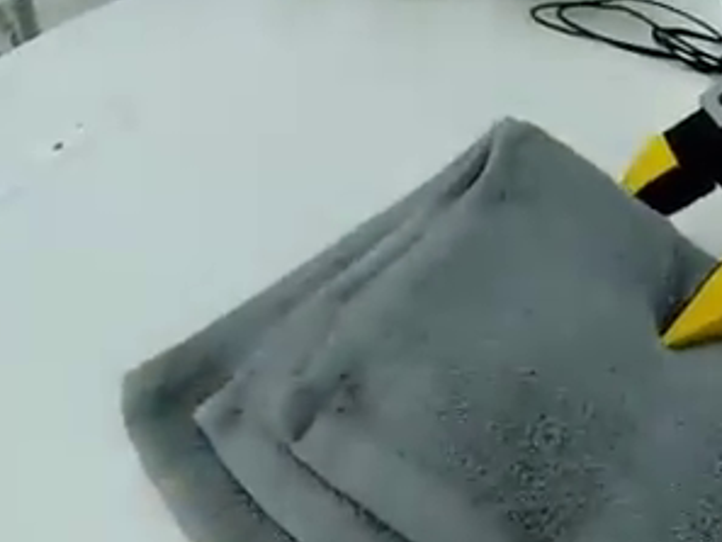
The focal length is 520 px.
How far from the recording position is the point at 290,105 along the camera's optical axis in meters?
0.342

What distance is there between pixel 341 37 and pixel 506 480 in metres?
0.428

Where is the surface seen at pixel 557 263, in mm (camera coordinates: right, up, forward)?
(68, 3, 171)

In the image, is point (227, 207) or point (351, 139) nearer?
point (227, 207)

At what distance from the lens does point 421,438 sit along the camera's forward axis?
0.131 m

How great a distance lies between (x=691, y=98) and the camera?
1.178 ft

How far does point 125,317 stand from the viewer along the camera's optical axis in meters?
0.210

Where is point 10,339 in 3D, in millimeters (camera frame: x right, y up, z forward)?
(-172, -26, 208)

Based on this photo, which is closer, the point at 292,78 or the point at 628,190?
the point at 628,190

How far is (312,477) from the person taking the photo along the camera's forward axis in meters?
0.128

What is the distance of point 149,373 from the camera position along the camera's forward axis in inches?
6.03

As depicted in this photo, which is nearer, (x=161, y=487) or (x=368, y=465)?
(x=368, y=465)

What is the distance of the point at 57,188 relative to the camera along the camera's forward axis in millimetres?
302

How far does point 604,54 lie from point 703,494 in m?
0.430

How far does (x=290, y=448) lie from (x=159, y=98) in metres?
0.349

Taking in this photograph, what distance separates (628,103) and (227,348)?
338 mm

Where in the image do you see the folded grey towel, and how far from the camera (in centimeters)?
(480, 387), 14.0 centimeters

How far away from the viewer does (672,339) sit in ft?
0.493
